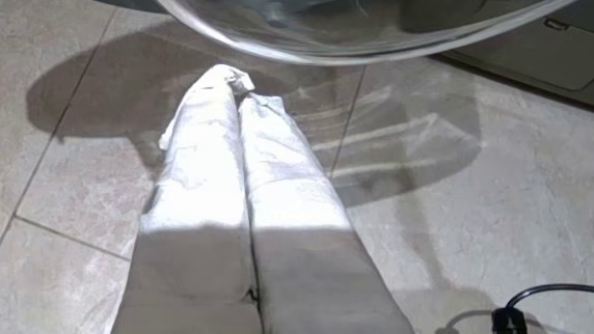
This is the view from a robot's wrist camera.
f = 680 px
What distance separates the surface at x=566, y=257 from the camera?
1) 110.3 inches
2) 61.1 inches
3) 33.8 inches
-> 3) 33.8 inches
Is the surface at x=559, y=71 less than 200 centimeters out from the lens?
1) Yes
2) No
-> 1) Yes
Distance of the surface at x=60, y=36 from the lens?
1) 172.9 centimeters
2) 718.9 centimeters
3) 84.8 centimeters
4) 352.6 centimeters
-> 3) 84.8 centimeters
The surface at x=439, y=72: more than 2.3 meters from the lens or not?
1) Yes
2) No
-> 2) No
